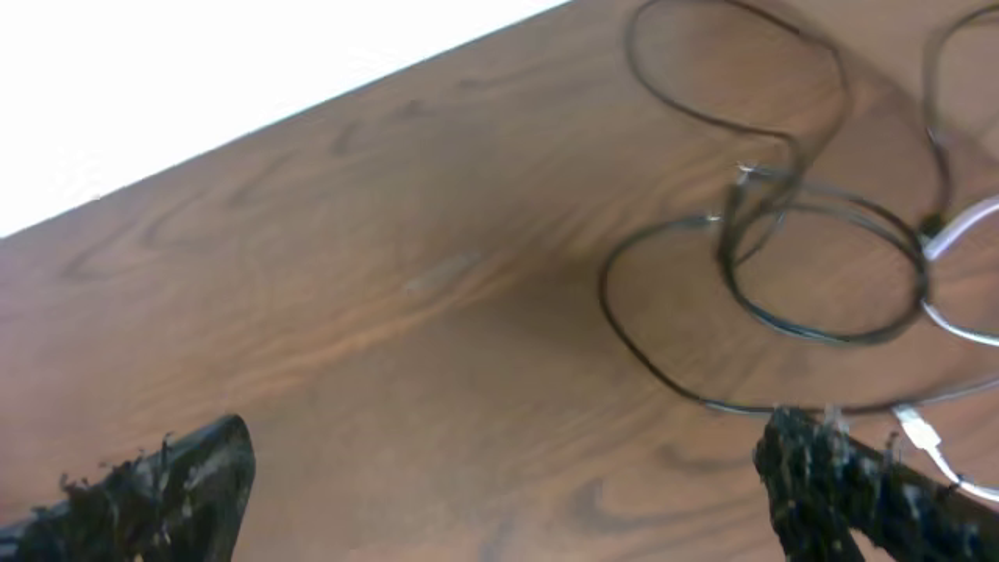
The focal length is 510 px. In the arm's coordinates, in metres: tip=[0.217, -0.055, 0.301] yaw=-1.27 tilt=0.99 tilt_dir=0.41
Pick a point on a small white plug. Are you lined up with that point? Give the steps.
Small white plug: at (924, 430)
Where the gripper would land if it went straight down: (566, 557)
Error right in the image ≈ 0.261 m
Error up in the image ≈ 0.080 m
Image right, in the arm's axes = (cos(yaw), sin(yaw)) = (cos(-1.27), sin(-1.27)) = (0.296, -0.955)
Image up, in the arm's axes = (-sin(yaw), cos(yaw)) = (0.955, 0.296)
Move = error right * image right + error up * image up = 0.261 * (0.296, -0.955) + 0.080 * (0.955, 0.296) = (0.154, -0.226) m
Target = tip + move = (0.217, -0.055) + (0.154, -0.226) = (0.371, -0.281) m
Distance to move = sqrt(0.154^2 + (-0.226)^2) = 0.273 m
Lined up (within 0.02 m)? 0.273 >= 0.02, so no
